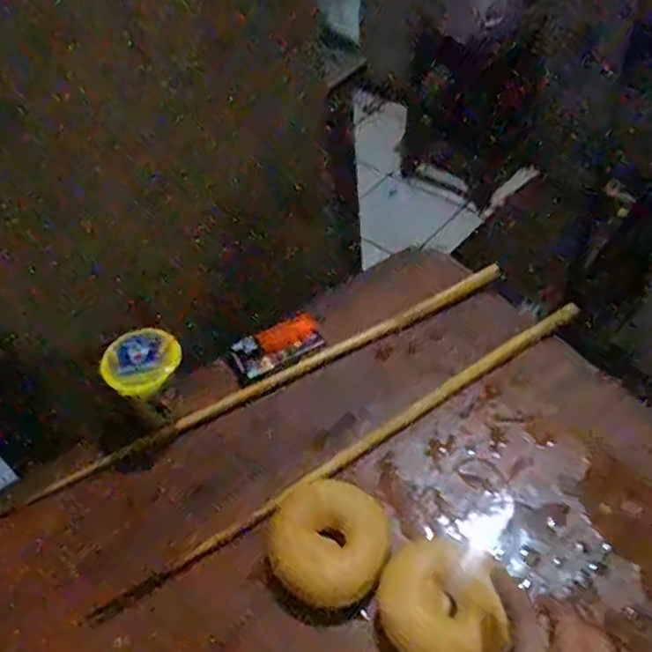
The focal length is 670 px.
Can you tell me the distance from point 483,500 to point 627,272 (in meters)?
0.298

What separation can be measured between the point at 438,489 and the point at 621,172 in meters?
0.389

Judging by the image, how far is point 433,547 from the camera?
541mm

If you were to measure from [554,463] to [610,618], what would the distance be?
5.41 inches

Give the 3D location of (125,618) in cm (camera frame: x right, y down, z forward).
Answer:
(-16.2, 23.7, 54.0)

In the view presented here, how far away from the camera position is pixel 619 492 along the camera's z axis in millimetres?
596

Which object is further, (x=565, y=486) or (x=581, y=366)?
(x=581, y=366)

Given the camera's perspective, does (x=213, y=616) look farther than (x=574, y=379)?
No

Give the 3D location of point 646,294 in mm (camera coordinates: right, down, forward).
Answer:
(328, -32, 684)

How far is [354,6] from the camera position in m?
0.628

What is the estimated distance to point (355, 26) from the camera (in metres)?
0.641

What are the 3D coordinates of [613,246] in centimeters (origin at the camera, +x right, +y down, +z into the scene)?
(30.7, -8.5, 71.3)

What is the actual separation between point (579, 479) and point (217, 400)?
35.6 centimetres

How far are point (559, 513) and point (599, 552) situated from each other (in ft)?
0.144

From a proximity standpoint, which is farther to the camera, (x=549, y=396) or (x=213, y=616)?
(x=549, y=396)

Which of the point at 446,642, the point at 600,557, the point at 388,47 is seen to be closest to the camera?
the point at 446,642

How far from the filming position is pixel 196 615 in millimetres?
542

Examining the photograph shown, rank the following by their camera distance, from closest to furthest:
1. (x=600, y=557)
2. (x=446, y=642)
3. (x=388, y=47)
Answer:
(x=446, y=642), (x=600, y=557), (x=388, y=47)

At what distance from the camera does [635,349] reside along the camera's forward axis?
0.680m

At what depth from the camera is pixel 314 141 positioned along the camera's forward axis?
691 millimetres

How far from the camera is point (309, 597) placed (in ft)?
1.799

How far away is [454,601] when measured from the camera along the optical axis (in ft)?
1.700

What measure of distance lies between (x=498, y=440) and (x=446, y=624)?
190 millimetres
